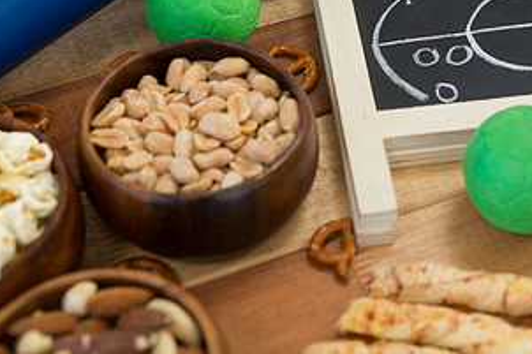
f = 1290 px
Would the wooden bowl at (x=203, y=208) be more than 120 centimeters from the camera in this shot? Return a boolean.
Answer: false
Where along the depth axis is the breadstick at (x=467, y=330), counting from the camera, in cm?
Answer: 57.2 centimeters
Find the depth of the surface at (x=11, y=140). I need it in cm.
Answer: 57.3 centimeters
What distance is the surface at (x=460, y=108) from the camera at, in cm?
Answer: 65.4 centimeters
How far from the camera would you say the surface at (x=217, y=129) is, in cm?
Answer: 59.9 centimeters
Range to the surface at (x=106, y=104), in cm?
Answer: 61.4 centimeters
